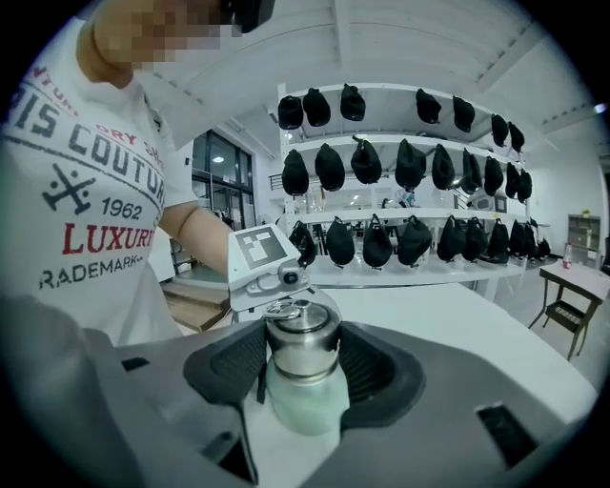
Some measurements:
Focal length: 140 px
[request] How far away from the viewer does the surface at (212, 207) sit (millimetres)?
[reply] 3711 millimetres
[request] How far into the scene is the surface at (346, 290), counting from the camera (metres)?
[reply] 0.43 metres
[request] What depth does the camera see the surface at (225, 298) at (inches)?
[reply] 63 inches
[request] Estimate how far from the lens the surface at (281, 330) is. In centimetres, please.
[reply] 9 centimetres
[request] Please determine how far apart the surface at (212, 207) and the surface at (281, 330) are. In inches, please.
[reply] 185 inches
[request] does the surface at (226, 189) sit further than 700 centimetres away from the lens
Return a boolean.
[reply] false
